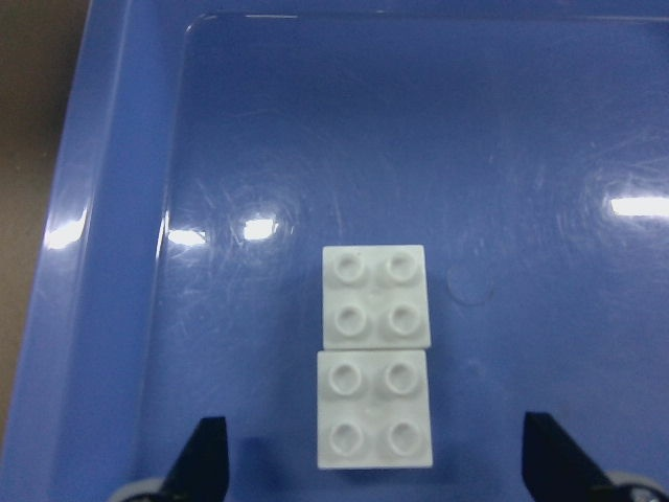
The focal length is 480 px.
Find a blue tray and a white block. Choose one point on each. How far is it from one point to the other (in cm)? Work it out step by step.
Blue tray: pixel (243, 140), depth ≈ 18.4 cm
White block: pixel (372, 391), depth ≈ 13.7 cm
Gap in the image plane ≈ 9.4 cm
Depth gap = 18.4 - 13.7 = 4.7 cm
Straight-line distance = √(gap in the image plane² + depth gap²) = √(9.4² + 4.7²) = 10.5 cm
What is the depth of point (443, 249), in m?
0.171
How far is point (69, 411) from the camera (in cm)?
13.2
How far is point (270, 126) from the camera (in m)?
0.186
